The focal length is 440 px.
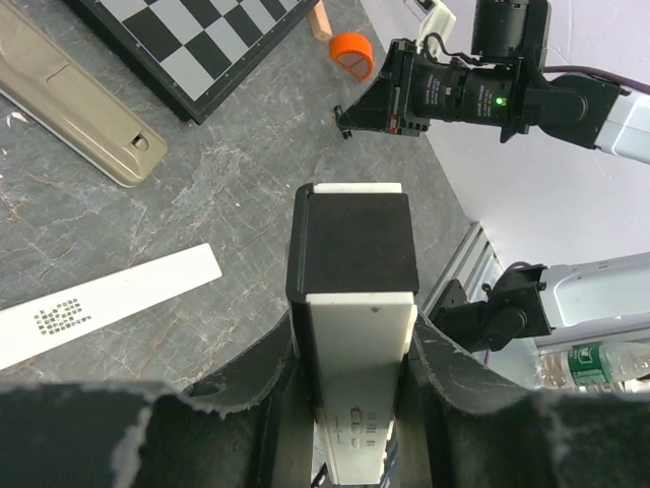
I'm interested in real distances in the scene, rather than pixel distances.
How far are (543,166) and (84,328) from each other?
2.293 feet

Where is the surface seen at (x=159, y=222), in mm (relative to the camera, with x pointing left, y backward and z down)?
(119, -329, -16)

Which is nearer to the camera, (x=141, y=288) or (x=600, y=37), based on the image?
(x=141, y=288)

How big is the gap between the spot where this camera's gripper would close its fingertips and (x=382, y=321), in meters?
0.070

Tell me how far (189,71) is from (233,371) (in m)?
0.338

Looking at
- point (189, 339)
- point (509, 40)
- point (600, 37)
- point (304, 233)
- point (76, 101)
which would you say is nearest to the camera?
point (304, 233)

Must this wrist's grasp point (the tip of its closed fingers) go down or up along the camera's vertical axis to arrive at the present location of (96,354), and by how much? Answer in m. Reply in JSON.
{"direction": "down", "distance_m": 0.047}

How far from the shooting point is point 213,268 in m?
0.348

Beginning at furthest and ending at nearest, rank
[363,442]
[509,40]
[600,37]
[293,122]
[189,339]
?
[600,37] > [293,122] > [509,40] > [189,339] > [363,442]

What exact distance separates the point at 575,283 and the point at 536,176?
33.7cm

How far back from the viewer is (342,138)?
54.7cm

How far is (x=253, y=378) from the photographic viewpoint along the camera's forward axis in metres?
0.080

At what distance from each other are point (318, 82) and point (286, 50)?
53 millimetres

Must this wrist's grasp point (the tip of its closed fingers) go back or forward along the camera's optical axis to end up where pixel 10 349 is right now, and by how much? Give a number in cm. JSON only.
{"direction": "forward", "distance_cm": 9.3}

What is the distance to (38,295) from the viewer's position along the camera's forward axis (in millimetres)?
260

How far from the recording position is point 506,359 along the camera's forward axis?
2.347 feet

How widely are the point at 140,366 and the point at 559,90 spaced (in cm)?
40.8

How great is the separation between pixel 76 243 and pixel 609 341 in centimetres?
81.9

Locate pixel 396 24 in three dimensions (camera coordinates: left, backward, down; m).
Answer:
(-0.121, -0.727, -0.368)

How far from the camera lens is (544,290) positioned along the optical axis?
0.460m

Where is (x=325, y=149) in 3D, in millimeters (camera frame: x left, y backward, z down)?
(-2, -512, -109)

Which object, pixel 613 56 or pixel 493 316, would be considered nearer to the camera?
pixel 493 316

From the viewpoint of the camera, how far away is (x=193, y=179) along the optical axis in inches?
14.28

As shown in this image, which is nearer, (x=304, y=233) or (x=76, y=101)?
(x=304, y=233)

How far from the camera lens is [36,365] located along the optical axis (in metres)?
0.249

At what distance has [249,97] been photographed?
0.441m

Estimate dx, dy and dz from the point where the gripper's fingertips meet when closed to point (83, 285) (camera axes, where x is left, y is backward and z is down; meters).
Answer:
(0.156, -0.128, 0.006)
